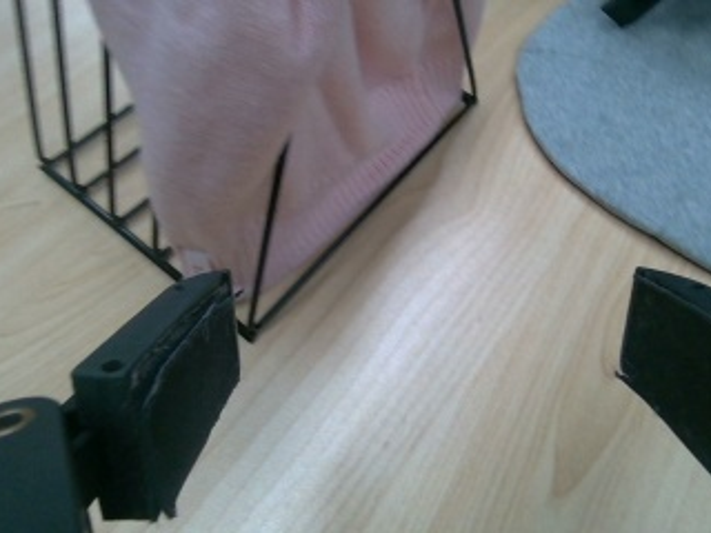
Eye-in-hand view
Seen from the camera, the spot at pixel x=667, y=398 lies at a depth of 0.083 m.
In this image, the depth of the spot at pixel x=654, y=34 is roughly 0.309 m.
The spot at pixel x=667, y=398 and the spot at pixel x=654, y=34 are 0.321 m apart.
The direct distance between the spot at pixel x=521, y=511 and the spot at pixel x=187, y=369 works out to 0.157 m.
